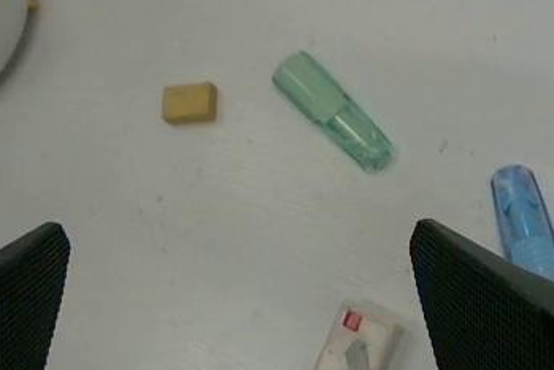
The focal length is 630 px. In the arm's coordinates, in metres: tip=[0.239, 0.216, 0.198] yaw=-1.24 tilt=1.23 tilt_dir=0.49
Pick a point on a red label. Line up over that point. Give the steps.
Red label: at (353, 319)
Spot straight below the gripper: (393, 292)
Gap right in the image ≈ -0.018 m
Gap up in the image ≈ -0.014 m
Image right, in the arm's axes = (cos(yaw), sin(yaw)) = (cos(-1.24), sin(-1.24)) = (0.325, -0.946)
Image up, in the arm's axes = (-sin(yaw), cos(yaw)) = (0.946, 0.325)
Move = gap right × image right + gap up × image up = -0.018 × (0.325, -0.946) + (-0.014) × (0.946, 0.325) = (-0.019, 0.012) m
New position = tip + move = (0.239, 0.216) + (-0.019, 0.012) = (0.220, 0.228) m
Length of the move = √((-0.019)² + 0.012²) = 0.022 m
Already lined up (within 0.02 m)? 0.022 ≥ 0.02, so no
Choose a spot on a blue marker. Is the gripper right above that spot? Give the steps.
Blue marker: at (530, 221)
Spot straight below the gripper: (393, 292)
Gap right in the image ≈ 0.068 m
Gap up in the image ≈ 0.028 m
Image right, in the arm's axes = (cos(yaw), sin(yaw)) = (cos(-1.24), sin(-1.24)) = (0.325, -0.946)
Image up, in the arm's axes = (-sin(yaw), cos(yaw)) = (0.946, 0.325)
Move = gap right × image right + gap up × image up = 0.068 × (0.325, -0.946) + 0.028 × (0.946, 0.325) = (0.049, -0.055) m
New position = tip + move = (0.239, 0.216) + (0.049, -0.055) = (0.288, 0.161) m
Length of the move = √(0.049² + (-0.055)²) = 0.074 m
Lined up (within 0.02 m)? 0.074 ≥ 0.02, so no
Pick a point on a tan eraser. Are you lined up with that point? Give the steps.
Tan eraser: at (191, 104)
Spot straight below the gripper: (393, 292)
Gap right in the image ≈ -0.113 m
Gap up in the image ≈ 0.117 m
Image right, in the arm's axes = (cos(yaw), sin(yaw)) = (cos(-1.24), sin(-1.24)) = (0.325, -0.946)
Image up, in the arm's axes = (-sin(yaw), cos(yaw)) = (0.946, 0.325)
Move = gap right × image right + gap up × image up = -0.113 × (0.325, -0.946) + 0.117 × (0.946, 0.325) = (0.074, 0.145) m
New position = tip + move = (0.239, 0.216) + (0.074, 0.145) = (0.313, 0.361) m
Length of the move = √(0.074² + 0.145²) = 0.163 m
Lined up (within 0.02 m)? 0.163 ≥ 0.02, so no
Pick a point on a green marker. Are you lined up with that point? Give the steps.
Green marker: at (332, 111)
Spot straight below the gripper: (393, 292)
Gap right in the image ≈ -0.024 m
Gap up in the image ≈ 0.098 m
Image right, in the arm's axes = (cos(yaw), sin(yaw)) = (cos(-1.24), sin(-1.24)) = (0.325, -0.946)
Image up, in the arm's axes = (-sin(yaw), cos(yaw)) = (0.946, 0.325)
Move = gap right × image right + gap up × image up = -0.024 × (0.325, -0.946) + 0.098 × (0.946, 0.325) = (0.085, 0.055) m
New position = tip + move = (0.239, 0.216) + (0.085, 0.055) = (0.324, 0.271) m
Length of the move = √(0.085² + 0.055²) = 0.101 m
Lined up (within 0.02 m)? 0.101 ≥ 0.02, so no
